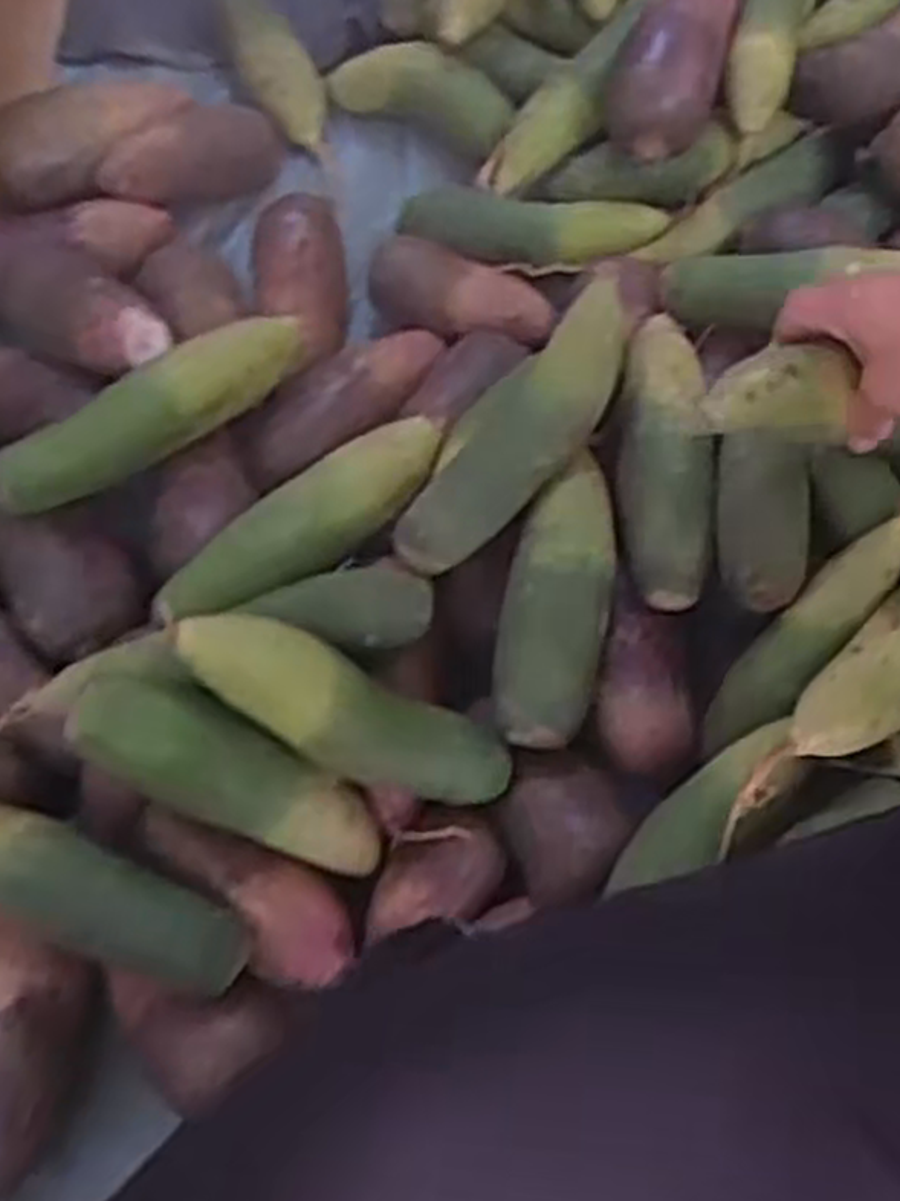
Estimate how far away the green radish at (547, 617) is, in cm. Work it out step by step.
Endpoints: (588, 452), (523, 747)
Physical span ≈ 17.7 cm
Span in pixels = √((588 - 523)² + (747 - 452)²) = 302 px
Focal length ≈ 1210 px
Distance = focal length × physical span / span in pixels = 1210 × 17.7 / 302 = 70.9 cm
